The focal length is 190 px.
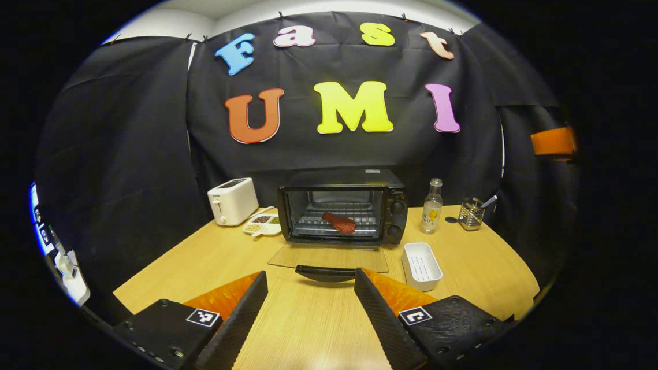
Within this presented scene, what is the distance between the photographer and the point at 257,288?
10.6cm

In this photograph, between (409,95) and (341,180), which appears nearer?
(341,180)

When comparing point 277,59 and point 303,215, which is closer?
point 303,215

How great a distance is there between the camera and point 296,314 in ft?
0.828

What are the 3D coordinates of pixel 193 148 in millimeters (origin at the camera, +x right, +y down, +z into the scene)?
(-703, -235, 766)

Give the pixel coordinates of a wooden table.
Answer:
(303,336)

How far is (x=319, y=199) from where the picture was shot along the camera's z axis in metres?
0.698

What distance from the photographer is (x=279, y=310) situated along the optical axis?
10.19 inches

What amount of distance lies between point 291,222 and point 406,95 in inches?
30.54

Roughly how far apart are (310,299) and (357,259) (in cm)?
17.0

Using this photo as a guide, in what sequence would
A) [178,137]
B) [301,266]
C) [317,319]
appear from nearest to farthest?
[317,319] < [301,266] < [178,137]

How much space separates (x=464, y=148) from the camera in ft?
2.319

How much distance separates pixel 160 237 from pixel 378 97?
127.5 cm

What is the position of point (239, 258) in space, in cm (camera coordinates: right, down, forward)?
(-24.2, 22.7, 42.4)

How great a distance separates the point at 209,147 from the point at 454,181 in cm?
122.7

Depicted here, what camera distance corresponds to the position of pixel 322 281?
345 mm

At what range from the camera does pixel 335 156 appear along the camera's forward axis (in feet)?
2.578

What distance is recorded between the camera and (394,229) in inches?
16.88

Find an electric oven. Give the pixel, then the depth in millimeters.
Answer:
(343, 206), 662 millimeters
